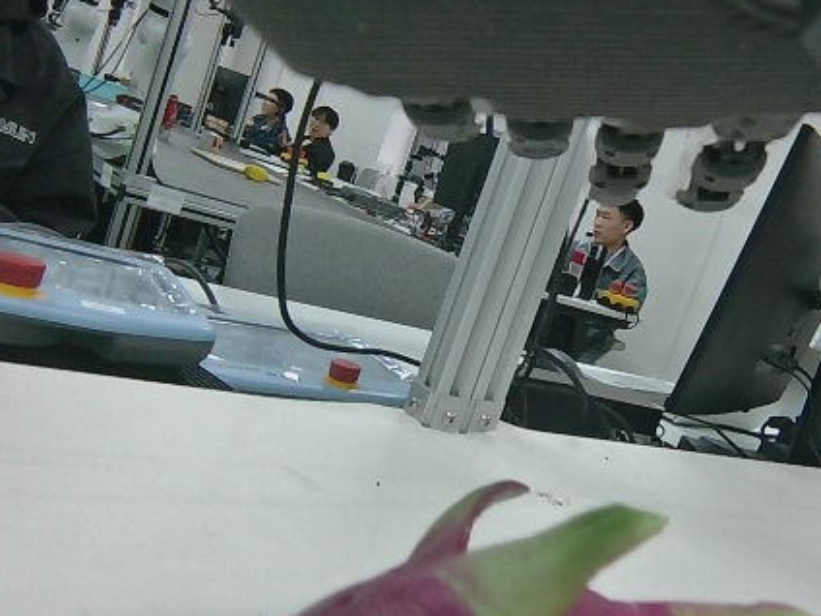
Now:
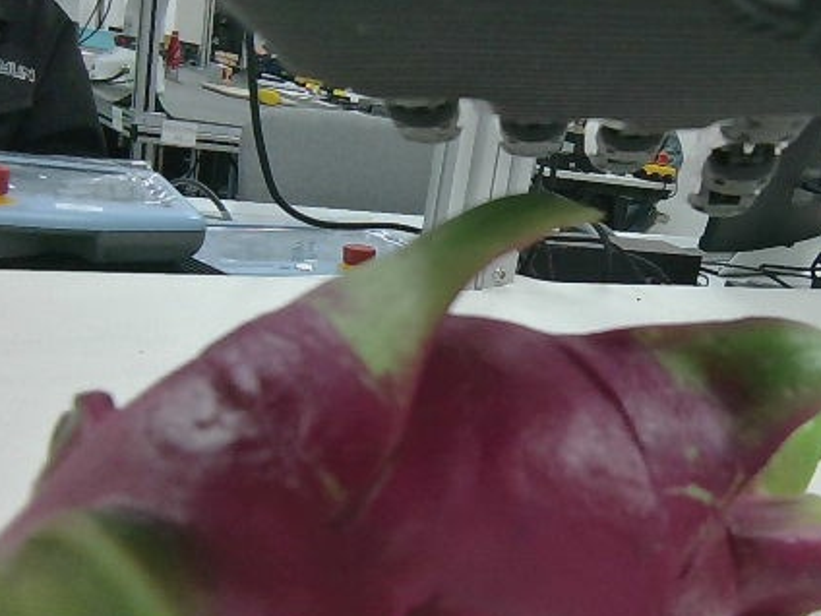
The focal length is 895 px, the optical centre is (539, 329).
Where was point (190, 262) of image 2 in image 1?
[195, 368]
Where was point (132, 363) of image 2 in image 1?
[152, 486]
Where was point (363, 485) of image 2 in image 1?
out of view
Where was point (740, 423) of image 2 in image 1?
out of view
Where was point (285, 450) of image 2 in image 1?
out of view
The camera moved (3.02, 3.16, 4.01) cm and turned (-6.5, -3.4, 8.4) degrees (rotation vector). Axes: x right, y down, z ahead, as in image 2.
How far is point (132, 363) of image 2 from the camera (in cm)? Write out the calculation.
Same point in image 1: (152, 486)
Lens distortion: small
With the camera's turn undone = (152, 486) rotated by (6.5, 3.4, -8.4) degrees = (238, 430)
Shift in x = 238 - 132 = 106 px
Pixels from centre = 238 - 539 = -301 px
Depth = (focal length × move right - pixels from centre × move ahead) / shift = (895 × 3.02 - (-301) × 4.01) / 106 = (2702.9 - (-1207.01)) / 106 = 3909.91 / 106 = 36.9 cm
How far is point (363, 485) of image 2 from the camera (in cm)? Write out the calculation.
Same point in image 1: out of view, so can't triangulate
Depth by eye ≈ 10.4 cm
